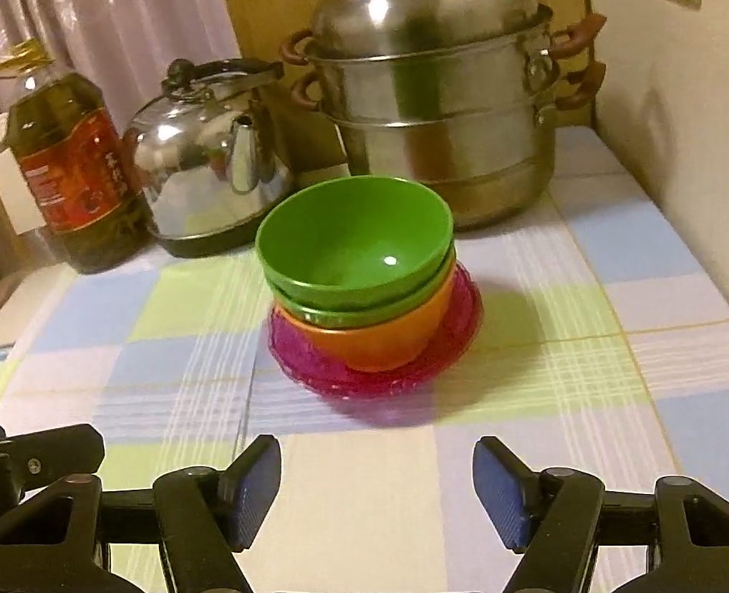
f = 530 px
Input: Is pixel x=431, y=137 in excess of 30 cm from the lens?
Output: yes
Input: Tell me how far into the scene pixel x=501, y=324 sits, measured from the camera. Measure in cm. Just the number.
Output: 48.5
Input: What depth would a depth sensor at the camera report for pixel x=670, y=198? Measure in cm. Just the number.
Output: 55.5
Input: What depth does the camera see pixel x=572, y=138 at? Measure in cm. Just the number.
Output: 74.4
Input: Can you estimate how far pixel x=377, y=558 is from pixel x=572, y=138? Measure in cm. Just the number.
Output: 65.9
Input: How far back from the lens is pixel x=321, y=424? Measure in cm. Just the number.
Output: 44.4
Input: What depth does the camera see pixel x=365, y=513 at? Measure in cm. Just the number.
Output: 36.8
